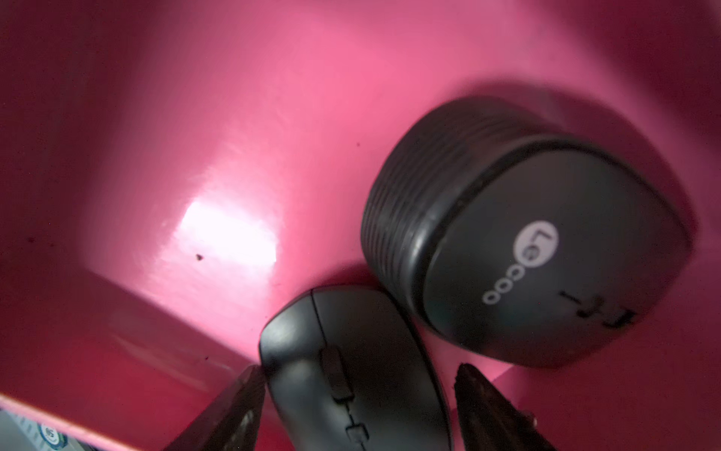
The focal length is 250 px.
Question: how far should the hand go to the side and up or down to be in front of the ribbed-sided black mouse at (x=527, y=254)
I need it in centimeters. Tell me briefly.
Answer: 3.9 cm right and 5.7 cm up to line up with the ribbed-sided black mouse at (x=527, y=254).

